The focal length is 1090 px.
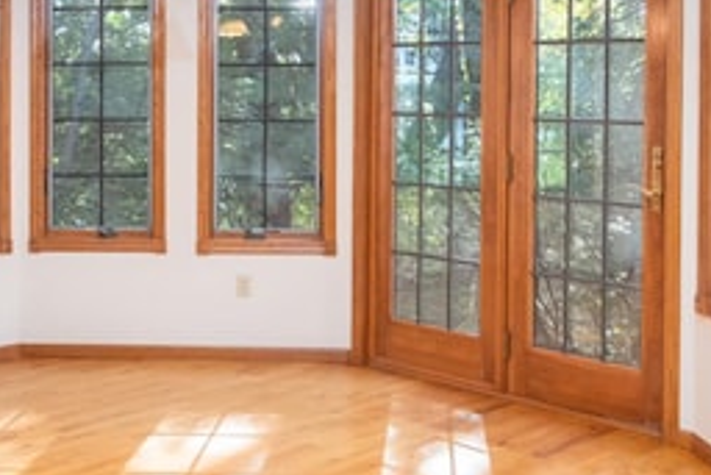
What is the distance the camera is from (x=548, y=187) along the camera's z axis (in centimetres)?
492

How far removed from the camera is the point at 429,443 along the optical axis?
14.6 feet

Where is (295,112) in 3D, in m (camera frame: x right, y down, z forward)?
(-0.30, -0.63, 5.46)

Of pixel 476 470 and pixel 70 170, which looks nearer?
pixel 476 470

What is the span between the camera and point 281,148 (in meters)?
5.49

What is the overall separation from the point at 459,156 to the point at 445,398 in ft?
3.61

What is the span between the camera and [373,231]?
5428mm

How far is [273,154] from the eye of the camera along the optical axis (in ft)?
18.0

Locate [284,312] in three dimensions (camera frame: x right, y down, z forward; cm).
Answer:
(-37, 37, 552)

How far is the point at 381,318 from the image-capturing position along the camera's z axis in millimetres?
5487

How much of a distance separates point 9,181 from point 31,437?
152 centimetres

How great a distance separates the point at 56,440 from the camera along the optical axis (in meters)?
4.23

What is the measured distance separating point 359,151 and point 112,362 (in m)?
1.62

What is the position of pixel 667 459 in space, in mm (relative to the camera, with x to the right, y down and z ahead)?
(1155, 829, 4409)

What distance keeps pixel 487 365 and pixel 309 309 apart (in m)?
0.93

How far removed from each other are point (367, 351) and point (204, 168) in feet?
4.01

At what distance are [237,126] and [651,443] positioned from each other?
93.4 inches

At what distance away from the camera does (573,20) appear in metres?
4.78

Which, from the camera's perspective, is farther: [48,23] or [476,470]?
[48,23]

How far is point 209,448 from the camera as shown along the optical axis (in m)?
4.22
